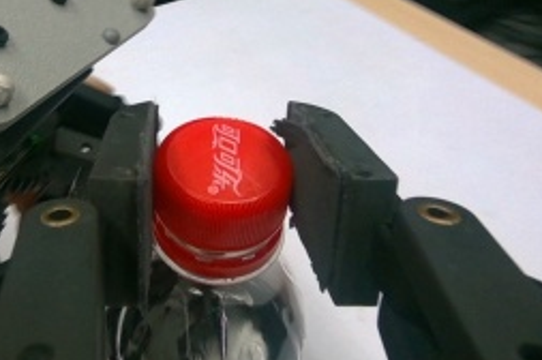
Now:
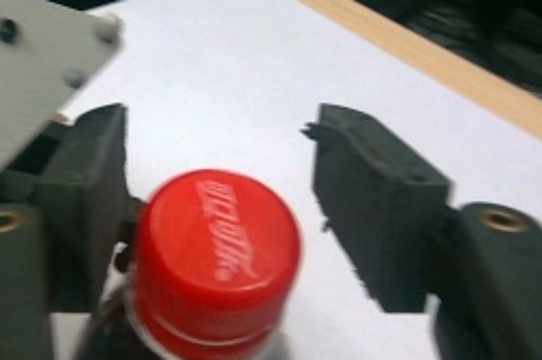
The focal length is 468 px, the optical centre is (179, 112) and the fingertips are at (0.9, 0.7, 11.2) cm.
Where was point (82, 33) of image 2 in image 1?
[120, 2]
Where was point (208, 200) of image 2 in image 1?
[218, 137]
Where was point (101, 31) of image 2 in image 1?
[138, 2]
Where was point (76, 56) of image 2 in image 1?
[114, 20]
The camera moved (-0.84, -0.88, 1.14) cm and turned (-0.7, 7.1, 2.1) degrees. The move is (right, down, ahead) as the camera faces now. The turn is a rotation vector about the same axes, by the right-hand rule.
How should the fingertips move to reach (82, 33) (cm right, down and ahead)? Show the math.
Same point in image 1: (120, 2)
Lens distortion: small
With the camera's turn undone = (120, 2) rotated by (0.7, -7.1, -2.1) degrees = (55, -3)
Parallax in y = -3 - 33 = -36 px
Pixels from centre = -3 - 112 = -115 px
Depth = (focal length * move down - pixels from centre * move ahead) / parallax = (468 * (-0.88) - (-115) * 1.14) / (-36) = (-411.84 - (-131.1)) / (-36) = -280.74 / (-36) = 7.8 cm
Right of the camera = (x - centre x) * depth / focal length = (82 - 179) * 7.8 / 468 = -1.6 cm
Down from the camera = (y - centre y) * depth / focal length = (33 - 112) * 7.8 / 468 = -1.3 cm
Offset = (right, down, depth) - fingertips = (-1.6, -1.3, 7.8) - (0.9, 0.7, 11.2) = (-2.5, -2.0, -3.4) cm
Is that point where the fingertips would close? no
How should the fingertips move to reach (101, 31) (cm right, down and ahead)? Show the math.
Same point in image 1: (138, 2)
Lens distortion: small
With the camera's turn undone = (138, 2) rotated by (0.7, -7.1, -2.1) degrees = (74, -4)
Parallax in y = -4 - 31 = -35 px
Pixels from centre = -4 - 112 = -116 px
Depth = (focal length * move down - pixels from centre * move ahead) / parallax = (468 * (-0.88) - (-116) * 1.14) / (-35) = (-411.84 - (-132.24)) / (-35) = -279.6 / (-35) = 8.0 cm
Right of the camera = (x - centre x) * depth / focal length = (101 - 179) * 8.0 / 468 = -1.3 cm
Down from the camera = (y - centre y) * depth / focal length = (31 - 112) * 8.0 / 468 = -1.4 cm
Offset = (right, down, depth) - fingertips = (-1.3, -1.4, 8.0) - (0.9, 0.7, 11.2) = (-2.2, -2.1, -3.2) cm
Is that point where the fingertips would close? no
